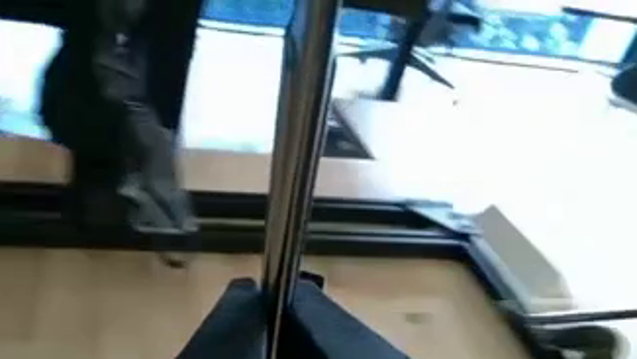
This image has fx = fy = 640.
* **distance from camera to the spot at 210,214 (cm):** 60.3
* **the spot at 138,307 or the spot at 620,322 farther away:** spot at 620,322
* **the spot at 163,59 depth estimate (cm):** 85.8
* **the spot at 122,212 range from camera (cm):** 53.4
